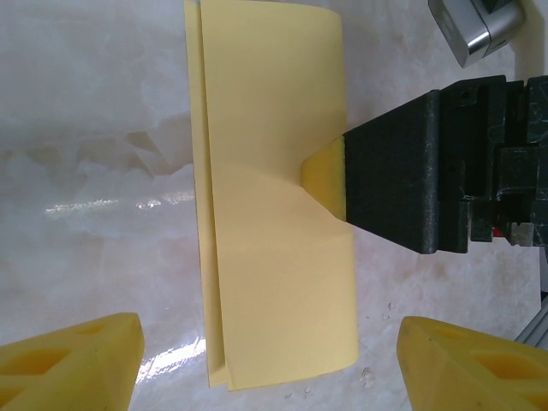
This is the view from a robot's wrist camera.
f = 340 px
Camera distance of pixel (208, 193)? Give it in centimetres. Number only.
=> 16.7
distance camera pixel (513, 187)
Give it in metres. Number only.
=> 0.109
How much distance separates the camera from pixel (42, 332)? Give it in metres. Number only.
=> 0.125
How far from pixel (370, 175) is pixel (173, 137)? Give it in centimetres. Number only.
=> 9.0
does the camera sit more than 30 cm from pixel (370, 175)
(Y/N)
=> N.
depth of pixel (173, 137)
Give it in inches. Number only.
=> 6.1
